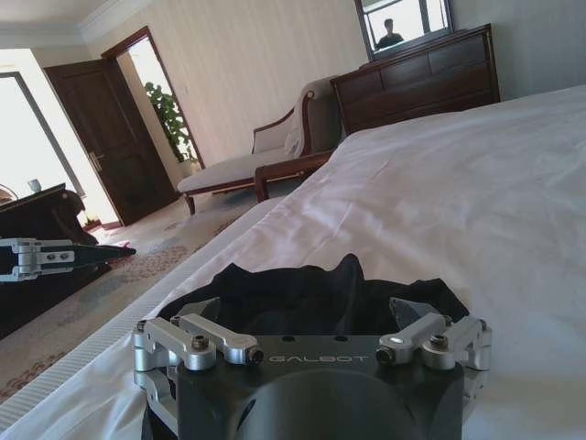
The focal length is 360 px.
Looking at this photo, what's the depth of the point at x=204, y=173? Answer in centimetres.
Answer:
Around 380.2 cm
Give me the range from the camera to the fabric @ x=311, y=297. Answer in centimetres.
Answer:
Around 38.5 cm
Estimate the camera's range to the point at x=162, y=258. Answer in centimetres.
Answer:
Around 288.2 cm
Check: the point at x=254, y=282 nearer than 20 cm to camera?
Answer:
No
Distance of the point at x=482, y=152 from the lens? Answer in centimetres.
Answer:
Around 76.6 cm
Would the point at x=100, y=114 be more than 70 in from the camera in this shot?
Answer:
Yes
